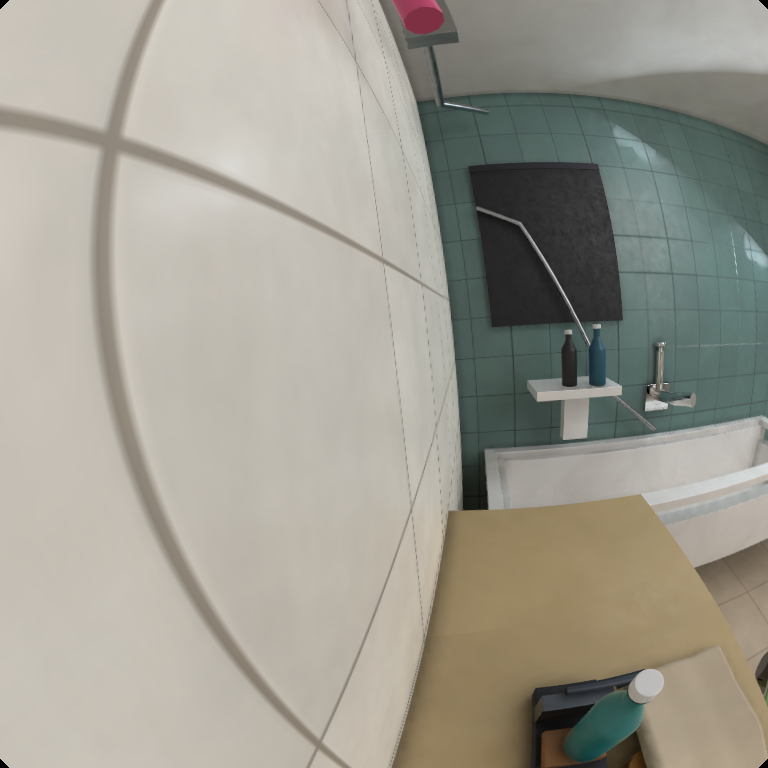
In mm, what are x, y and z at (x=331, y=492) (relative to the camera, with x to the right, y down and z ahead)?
(-31, 63, 179)

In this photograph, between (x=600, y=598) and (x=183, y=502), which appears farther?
(x=600, y=598)

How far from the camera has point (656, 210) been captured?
3.706ft

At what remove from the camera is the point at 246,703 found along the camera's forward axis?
0.076 meters

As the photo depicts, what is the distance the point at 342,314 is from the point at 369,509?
14.8 centimetres

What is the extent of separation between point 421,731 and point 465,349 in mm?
1527

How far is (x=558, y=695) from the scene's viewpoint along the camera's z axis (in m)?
0.235

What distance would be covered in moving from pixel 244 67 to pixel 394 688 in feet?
1.799

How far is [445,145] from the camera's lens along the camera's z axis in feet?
4.475

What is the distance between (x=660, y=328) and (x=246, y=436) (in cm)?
195.6

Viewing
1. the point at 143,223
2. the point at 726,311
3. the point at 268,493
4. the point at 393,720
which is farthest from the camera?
the point at 726,311

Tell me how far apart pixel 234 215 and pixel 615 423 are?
191.4cm

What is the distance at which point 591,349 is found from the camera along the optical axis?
1161mm

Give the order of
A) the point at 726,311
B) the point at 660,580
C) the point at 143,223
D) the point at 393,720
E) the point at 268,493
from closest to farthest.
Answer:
the point at 143,223
the point at 268,493
the point at 393,720
the point at 660,580
the point at 726,311

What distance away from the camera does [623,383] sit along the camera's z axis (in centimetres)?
140.0

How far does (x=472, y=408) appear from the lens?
164.7 cm

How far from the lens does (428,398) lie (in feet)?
1.916

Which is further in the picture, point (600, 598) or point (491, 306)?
point (491, 306)

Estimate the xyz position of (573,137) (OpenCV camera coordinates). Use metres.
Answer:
(1.017, -1.324, 1.165)

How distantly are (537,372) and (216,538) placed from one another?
1660mm

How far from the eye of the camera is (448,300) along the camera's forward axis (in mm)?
1506

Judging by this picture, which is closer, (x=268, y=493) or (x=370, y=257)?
(x=268, y=493)

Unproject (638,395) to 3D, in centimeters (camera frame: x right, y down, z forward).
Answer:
(139.1, 6.3, 138.5)
